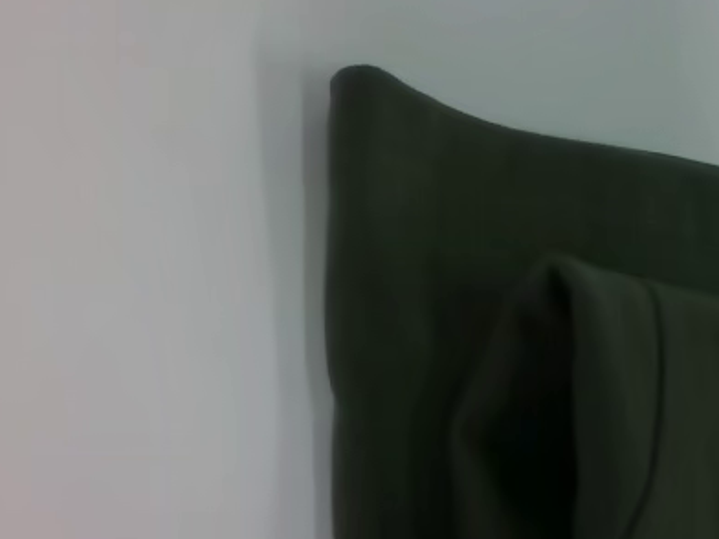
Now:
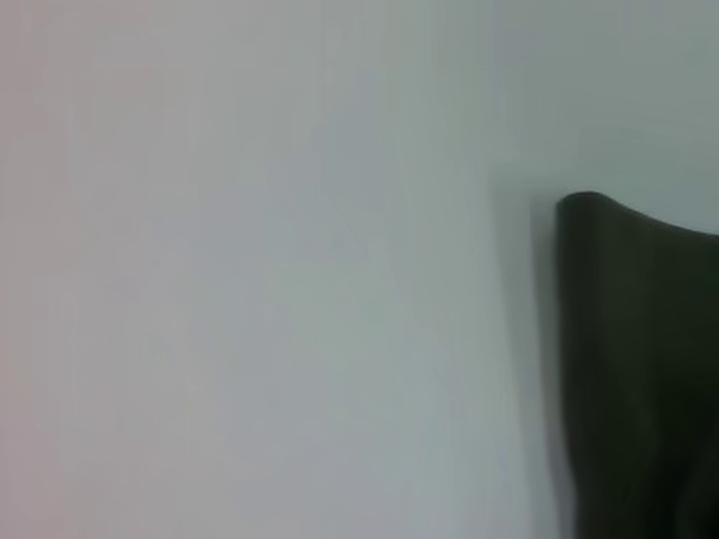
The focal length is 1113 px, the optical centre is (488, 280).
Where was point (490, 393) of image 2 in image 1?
[241, 285]
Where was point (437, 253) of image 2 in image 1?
[185, 126]
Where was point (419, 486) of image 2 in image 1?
[145, 385]
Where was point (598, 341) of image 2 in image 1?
[372, 235]
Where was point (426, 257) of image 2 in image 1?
[171, 129]
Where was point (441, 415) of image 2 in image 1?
[178, 307]
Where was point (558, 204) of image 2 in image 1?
[333, 80]
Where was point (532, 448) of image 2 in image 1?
[288, 348]
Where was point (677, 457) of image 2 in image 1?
[454, 363]
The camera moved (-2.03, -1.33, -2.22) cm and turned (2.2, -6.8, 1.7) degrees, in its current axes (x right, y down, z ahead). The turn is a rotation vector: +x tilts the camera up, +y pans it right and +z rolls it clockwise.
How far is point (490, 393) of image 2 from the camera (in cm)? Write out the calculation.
Same point in image 1: (241, 285)
Lens distortion: small
With the camera's turn undone = (241, 285) rotated by (-2.2, 6.8, -1.7) degrees = (377, 333)
Shift in x = 377 - 490 = -113 px
Pixels from centre = 377 - 488 = -111 px
Depth = (focal length × move right - pixels from centre × move ahead) / shift = (1113 × (-2.03) - (-111) × (-2.22)) / (-113) = (-2259.39 - 246.42) / (-113) = -2505.81 / (-113) = 22.2 cm
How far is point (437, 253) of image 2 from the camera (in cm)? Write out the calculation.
Same point in image 1: (185, 126)
Lens distortion: small
With the camera's turn undone = (185, 126) rotated by (-2.2, 6.8, -1.7) degrees = (320, 179)
Shift in x = 320 - 437 = -117 px
Pixels from centre = 320 - 488 = -168 px
Depth = (focal length × move right - pixels from centre × move ahead) / shift = (1113 × (-2.03) - (-168) × (-2.22)) / (-117) = (-2259.39 - 372.96) / (-117) = -2632.35 / (-117) = 22.5 cm
